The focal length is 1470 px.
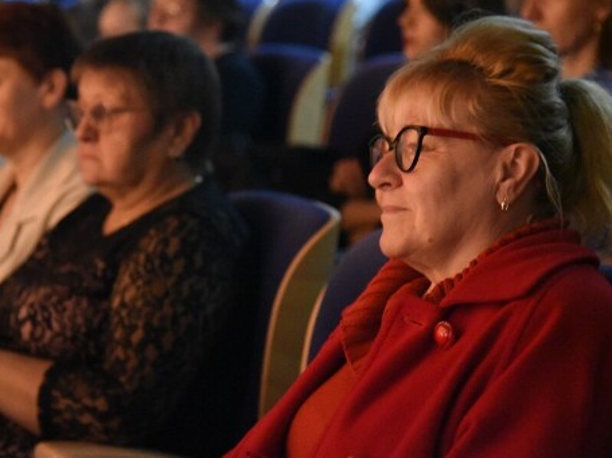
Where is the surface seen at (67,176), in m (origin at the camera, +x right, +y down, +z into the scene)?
(-0.45, -0.10, 2.77)

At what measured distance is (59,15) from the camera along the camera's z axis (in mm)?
3002

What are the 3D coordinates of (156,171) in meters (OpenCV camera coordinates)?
(-0.25, -0.10, 2.48)

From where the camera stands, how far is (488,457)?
1.55 meters

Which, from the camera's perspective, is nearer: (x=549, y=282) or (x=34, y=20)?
(x=549, y=282)

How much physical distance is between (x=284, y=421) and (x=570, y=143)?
500 mm

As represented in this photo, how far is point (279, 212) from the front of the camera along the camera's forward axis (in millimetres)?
2509

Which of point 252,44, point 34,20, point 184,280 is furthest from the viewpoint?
point 252,44

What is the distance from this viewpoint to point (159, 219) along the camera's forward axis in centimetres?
241

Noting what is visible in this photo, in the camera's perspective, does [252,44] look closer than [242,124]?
No

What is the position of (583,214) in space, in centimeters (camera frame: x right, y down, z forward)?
(33, -2, 178)

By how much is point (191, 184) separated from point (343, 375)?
0.73 metres

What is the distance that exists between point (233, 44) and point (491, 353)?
3161mm

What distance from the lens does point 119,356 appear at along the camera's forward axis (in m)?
2.30

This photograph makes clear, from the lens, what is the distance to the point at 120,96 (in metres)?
2.46

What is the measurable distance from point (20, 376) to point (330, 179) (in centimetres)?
161

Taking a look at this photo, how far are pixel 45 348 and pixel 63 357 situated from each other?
0.16 ft

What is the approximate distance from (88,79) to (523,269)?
42.7 inches

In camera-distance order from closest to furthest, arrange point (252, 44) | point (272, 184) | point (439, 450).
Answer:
point (439, 450) < point (272, 184) < point (252, 44)

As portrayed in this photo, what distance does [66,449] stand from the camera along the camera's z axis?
7.25ft

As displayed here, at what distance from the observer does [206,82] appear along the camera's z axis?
2528mm

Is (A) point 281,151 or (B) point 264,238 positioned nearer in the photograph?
(B) point 264,238

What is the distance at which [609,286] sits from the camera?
5.49 feet
